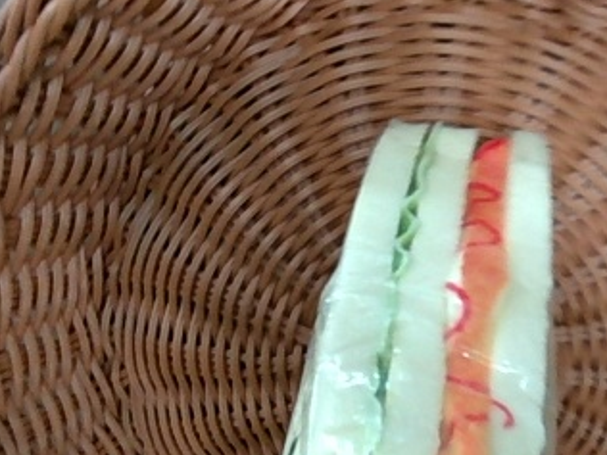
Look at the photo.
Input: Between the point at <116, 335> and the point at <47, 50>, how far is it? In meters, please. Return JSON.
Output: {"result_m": 0.094}
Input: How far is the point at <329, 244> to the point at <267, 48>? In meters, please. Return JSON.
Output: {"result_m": 0.063}
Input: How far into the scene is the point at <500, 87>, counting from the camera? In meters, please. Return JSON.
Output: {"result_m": 0.217}
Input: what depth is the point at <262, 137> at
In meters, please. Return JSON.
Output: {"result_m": 0.238}
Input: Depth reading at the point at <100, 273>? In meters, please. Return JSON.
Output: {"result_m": 0.252}
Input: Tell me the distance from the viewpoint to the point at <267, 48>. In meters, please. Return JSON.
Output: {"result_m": 0.235}
